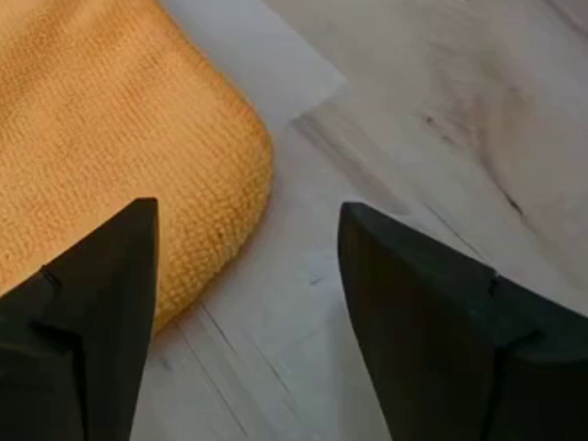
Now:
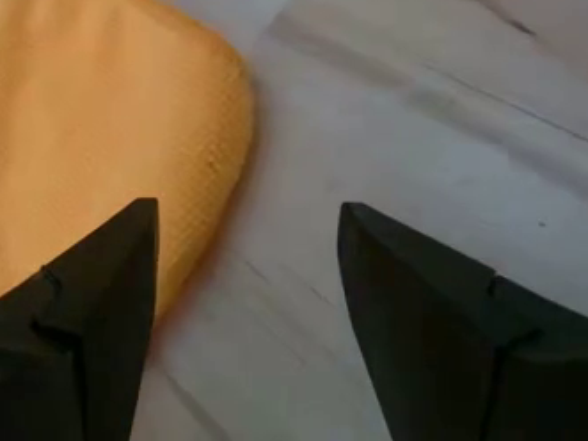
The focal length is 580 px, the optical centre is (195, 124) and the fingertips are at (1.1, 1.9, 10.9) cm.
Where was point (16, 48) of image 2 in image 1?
[44, 44]
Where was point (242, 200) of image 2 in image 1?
[231, 274]
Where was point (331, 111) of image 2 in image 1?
[333, 216]
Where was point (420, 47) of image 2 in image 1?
[425, 188]
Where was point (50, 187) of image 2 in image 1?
[37, 191]
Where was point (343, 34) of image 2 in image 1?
[362, 152]
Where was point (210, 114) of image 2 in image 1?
[226, 177]
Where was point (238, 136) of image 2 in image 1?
[247, 212]
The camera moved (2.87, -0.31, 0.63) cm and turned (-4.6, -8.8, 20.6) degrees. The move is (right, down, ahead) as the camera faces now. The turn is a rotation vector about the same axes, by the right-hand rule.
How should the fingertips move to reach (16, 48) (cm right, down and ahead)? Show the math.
In image 1: (44, 44)
Lens distortion: small
Without the rotation = (44, 44) rotated by (4.6, 8.8, -20.6) degrees = (107, 42)
Disparity in x = 107 − 16 = 91 px
Pixels from centre = 107 − 195 = -88 px
Depth = (focal length × move right − pixels from centre × move ahead) / disparity = (580 × 2.87 − (-88) × 0.63) / 91 = (1664.6 − (-55.44)) / 91 = 1720.04 / 91 = 18.9 cm
Right of the camera = (x − centre x) × depth / focal length = (16 − 195) × 18.9 / 580 = -5.8 cm
Down from the camera = (y − centre y) × depth / focal length = (48 − 124) × 18.9 / 580 = -2.5 cm
Offset = (right, down, depth) − fingertips = (-5.8, -2.5, 18.9) − (1.1, 1.9, 10.9) = (-6.9, -4.4, 8.0) cm
Between the fingers? no
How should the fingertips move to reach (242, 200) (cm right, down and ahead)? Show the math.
In image 1: (231, 274)
Lens distortion: small
Without the rotation = (231, 274) rotated by (4.6, 8.8, -20.6) degrees = (362, 191)
Disparity in x = 362 − 242 = 120 px
Pixels from centre = 362 − 195 = 167 px
Depth = (focal length × move right − pixels from centre × move ahead) / disparity = (580 × 2.87 − 167 × 0.63) / 120 = (1664.6 − 105.21) / 120 = 1559.39 / 120 = 13.0 cm
Right of the camera = (x − centre x) × depth / focal length = (242 − 195) × 13.0 / 580 = 1.1 cm
Down from the camera = (y − centre y) × depth / focal length = (200 − 124) × 13.0 / 580 = 1.7 cm
Offset = (right, down, depth) − fingertips = (1.1, 1.7, 13.0) − (1.1, 1.9, 10.9) = (0.0, -0.2, 2.1) cm
Between the fingers? no
